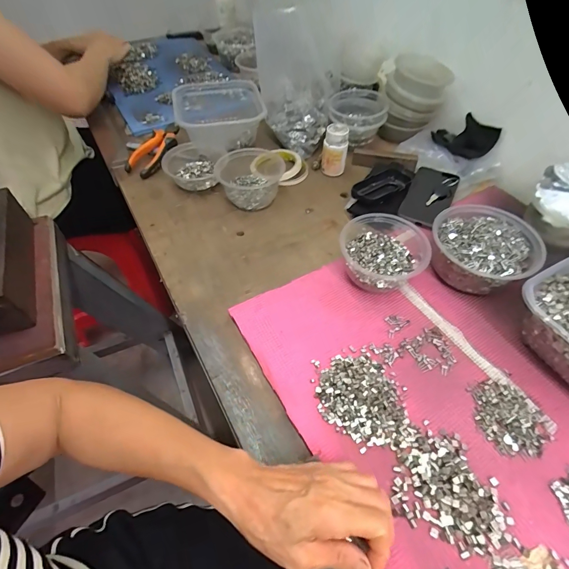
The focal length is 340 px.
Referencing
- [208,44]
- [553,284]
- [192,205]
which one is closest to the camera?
[553,284]

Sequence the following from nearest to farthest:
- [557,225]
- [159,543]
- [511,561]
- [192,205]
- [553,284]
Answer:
1. [511,561]
2. [553,284]
3. [159,543]
4. [557,225]
5. [192,205]

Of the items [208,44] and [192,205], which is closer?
[192,205]

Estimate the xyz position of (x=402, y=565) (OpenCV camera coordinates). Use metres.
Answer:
(0.103, 0.245, 0.298)

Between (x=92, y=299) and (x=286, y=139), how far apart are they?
567 mm

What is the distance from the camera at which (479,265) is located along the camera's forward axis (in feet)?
1.402

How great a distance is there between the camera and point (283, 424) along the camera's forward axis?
38.1cm

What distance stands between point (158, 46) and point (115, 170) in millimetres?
527

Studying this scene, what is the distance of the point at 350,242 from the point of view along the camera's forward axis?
0.483 m

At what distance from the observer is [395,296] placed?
471 mm

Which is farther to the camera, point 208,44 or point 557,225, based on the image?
point 208,44

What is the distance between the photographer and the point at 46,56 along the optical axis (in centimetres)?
66.2

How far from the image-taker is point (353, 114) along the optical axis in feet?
2.405

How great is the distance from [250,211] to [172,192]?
0.153 meters

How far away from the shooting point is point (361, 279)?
0.451 meters

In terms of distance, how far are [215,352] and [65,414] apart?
16.7 cm

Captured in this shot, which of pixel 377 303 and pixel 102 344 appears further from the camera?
pixel 102 344

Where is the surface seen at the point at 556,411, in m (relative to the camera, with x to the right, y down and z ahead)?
(0.298, 0.139, 0.376)

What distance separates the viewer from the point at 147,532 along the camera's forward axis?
0.455 m

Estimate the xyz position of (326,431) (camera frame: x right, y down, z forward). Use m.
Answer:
(0.044, 0.156, 0.364)

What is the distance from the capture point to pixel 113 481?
0.813 m

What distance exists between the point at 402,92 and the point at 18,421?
755 mm

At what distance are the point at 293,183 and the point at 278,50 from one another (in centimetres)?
26.0
